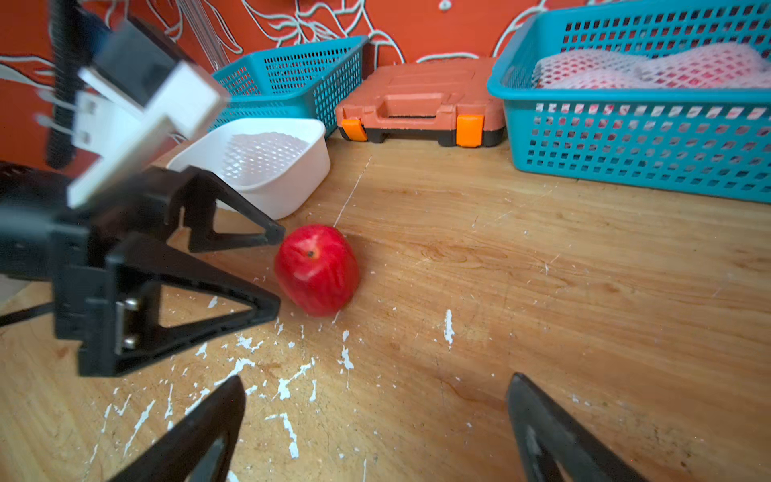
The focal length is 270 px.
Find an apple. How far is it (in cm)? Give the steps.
Location: (314, 265)
Endpoints: (288, 236), (348, 300)
Size in the image = √((348 − 288)² + (300 − 236)²) = 88 px
Physical size ≈ 7.4 cm
Distance from the camera = focal length × physical size / size in the image = 270 × 7.4 / 88 = 22.7 cm
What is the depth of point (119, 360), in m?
0.133
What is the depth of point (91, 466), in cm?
21.3
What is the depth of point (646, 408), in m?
0.169
